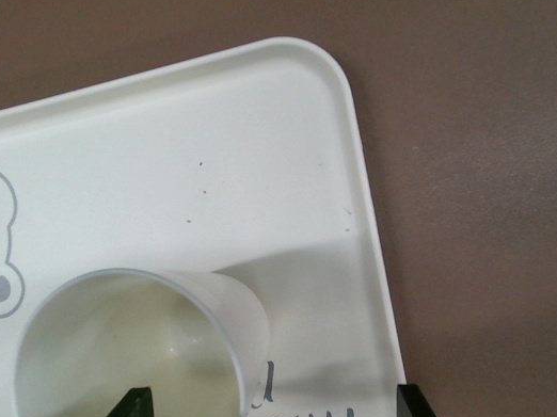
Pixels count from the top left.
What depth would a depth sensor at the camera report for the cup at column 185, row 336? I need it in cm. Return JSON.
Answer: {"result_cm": 20.8}
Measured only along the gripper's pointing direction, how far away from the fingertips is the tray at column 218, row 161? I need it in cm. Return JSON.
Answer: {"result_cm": 5.1}
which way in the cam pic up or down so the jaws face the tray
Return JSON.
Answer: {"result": "up"}
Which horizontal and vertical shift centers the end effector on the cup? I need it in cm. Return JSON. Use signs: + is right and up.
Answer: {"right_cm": -4.8, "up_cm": 0.7}
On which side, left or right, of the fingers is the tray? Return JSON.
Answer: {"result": "left"}
